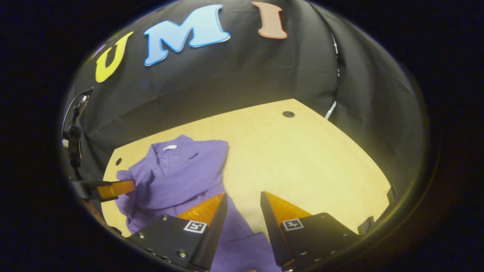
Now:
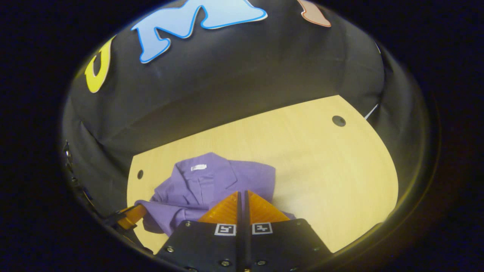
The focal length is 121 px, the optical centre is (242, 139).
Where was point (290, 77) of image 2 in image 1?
[246, 83]
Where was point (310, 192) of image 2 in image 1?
[260, 160]
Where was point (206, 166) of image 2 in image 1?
[176, 146]
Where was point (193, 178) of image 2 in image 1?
[163, 157]
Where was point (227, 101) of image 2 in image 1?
[198, 101]
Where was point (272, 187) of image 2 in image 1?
[224, 156]
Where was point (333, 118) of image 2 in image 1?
[284, 112]
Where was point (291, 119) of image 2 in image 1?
[247, 116]
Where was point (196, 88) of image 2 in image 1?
[177, 89]
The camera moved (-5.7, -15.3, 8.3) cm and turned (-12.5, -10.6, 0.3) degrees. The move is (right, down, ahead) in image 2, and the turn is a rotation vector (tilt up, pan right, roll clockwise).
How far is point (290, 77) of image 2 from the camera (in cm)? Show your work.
In image 1: (246, 83)
Lens distortion: too large to triangulate
Depth: about 33.2 cm
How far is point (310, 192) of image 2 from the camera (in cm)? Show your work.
In image 1: (260, 160)
Lens distortion: too large to triangulate
Depth: about 23.7 cm
